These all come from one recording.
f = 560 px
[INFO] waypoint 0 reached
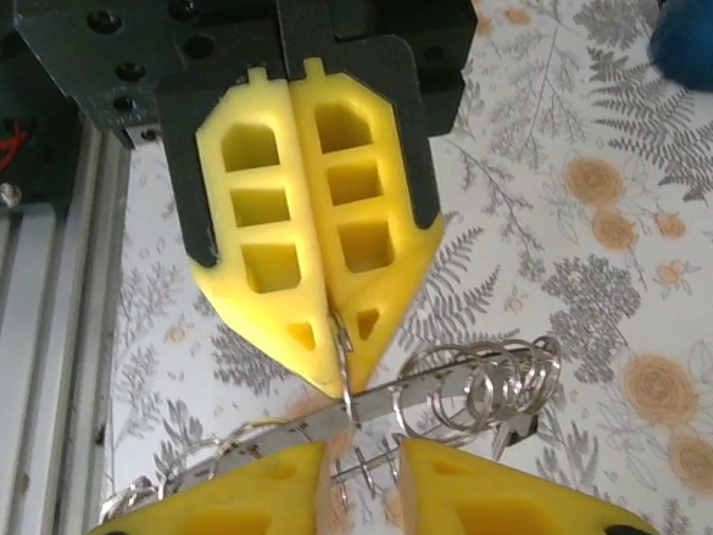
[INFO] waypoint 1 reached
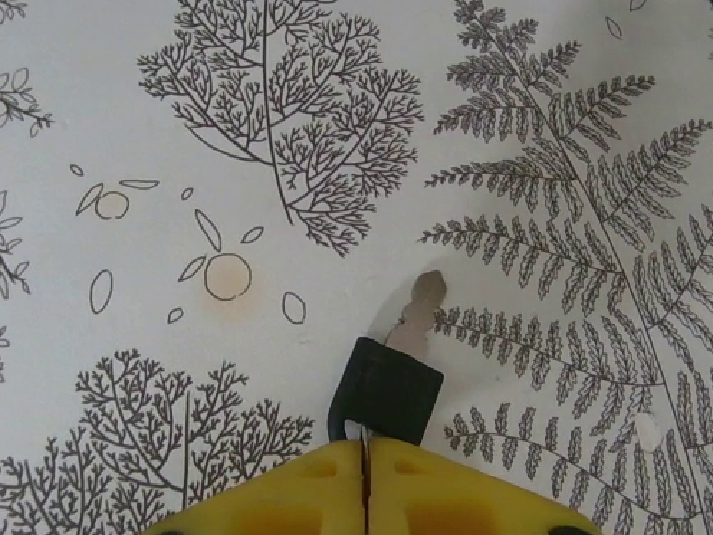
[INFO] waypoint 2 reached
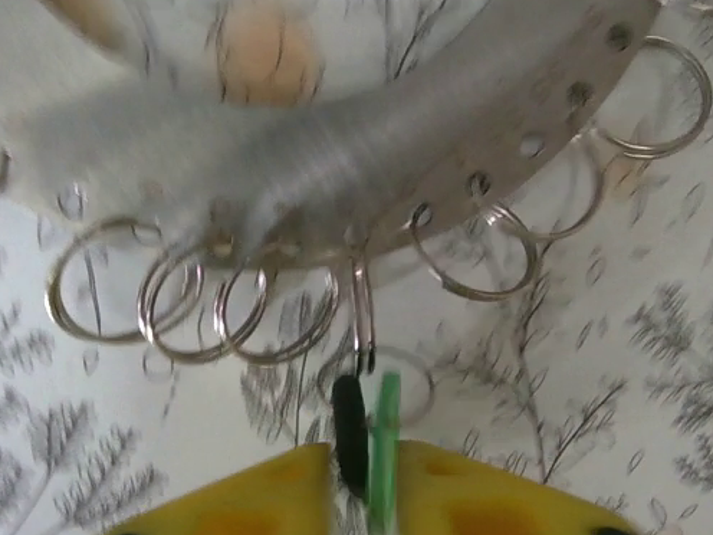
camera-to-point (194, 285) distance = 100 mm
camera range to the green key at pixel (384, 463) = 93 mm
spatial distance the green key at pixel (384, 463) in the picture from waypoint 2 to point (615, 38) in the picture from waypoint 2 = 84 mm
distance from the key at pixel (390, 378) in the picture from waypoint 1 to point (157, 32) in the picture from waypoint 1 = 86 mm
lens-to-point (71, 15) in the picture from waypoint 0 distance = 108 mm
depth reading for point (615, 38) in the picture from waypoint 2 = 98 mm
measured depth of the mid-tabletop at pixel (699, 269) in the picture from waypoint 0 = 356 mm
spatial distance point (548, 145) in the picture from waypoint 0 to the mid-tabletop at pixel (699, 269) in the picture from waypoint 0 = 129 mm
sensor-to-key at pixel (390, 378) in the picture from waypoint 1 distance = 101 mm
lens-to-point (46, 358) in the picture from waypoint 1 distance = 96 mm
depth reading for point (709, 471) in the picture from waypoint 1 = 113 mm
